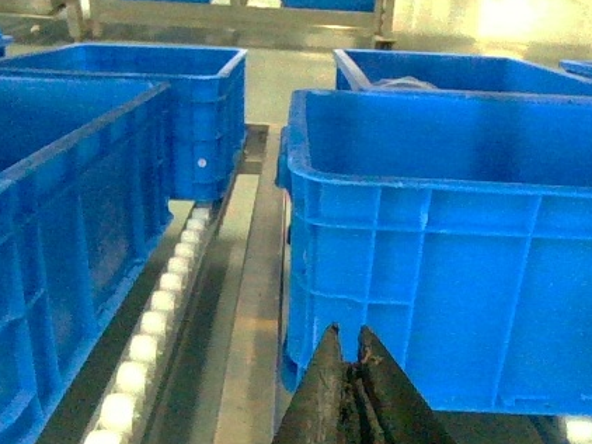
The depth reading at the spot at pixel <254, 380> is 373 mm.
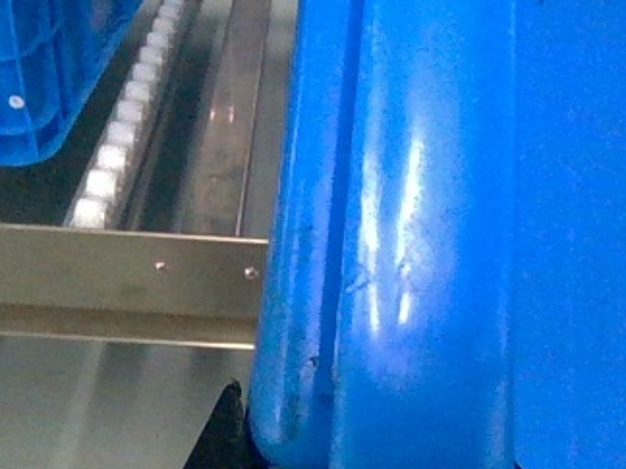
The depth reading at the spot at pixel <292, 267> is 73 mm.
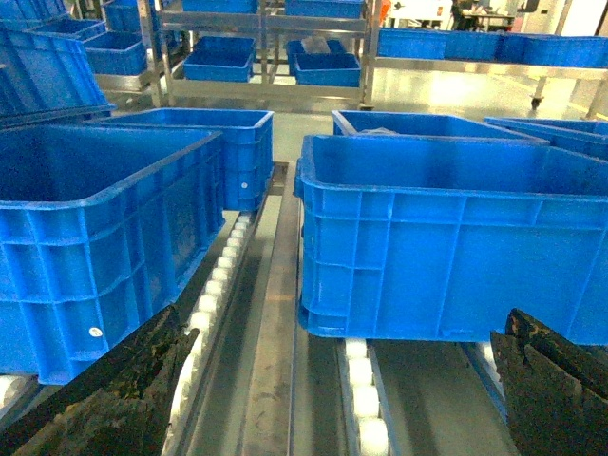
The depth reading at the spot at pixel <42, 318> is 299 mm.
